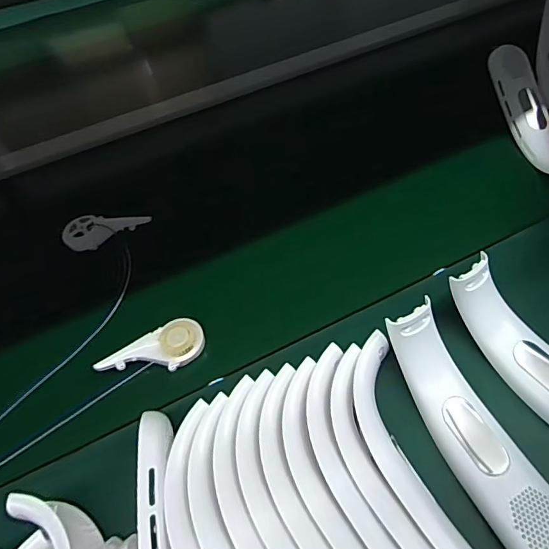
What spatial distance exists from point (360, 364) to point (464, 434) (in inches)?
3.65

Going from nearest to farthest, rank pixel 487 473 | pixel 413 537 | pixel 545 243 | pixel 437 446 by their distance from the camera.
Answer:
pixel 413 537, pixel 487 473, pixel 437 446, pixel 545 243

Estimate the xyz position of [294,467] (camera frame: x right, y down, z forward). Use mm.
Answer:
(17, 132, 328)

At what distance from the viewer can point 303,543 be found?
0.992 ft

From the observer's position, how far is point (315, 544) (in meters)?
0.301

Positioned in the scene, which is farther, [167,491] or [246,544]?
[167,491]

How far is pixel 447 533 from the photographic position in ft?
0.959

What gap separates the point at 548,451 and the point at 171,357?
32.8 centimetres

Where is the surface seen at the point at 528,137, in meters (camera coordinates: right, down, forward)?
(0.318, -0.171, 0.502)

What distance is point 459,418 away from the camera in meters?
0.347

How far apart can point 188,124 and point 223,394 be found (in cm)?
67.4

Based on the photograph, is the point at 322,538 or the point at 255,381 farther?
the point at 255,381

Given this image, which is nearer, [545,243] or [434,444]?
[434,444]

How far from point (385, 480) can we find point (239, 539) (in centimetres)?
10.1

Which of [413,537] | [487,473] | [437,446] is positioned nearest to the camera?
[413,537]

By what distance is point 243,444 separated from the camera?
34.6cm

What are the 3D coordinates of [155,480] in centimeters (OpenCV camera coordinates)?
(-8.1, 14.2, 34.5)

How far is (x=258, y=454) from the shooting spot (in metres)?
0.340

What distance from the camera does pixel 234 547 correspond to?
310 millimetres

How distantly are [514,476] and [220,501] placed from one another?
0.682 feet

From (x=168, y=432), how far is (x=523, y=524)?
0.261 meters

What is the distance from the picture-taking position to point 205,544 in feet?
1.032

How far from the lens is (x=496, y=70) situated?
51.8 cm
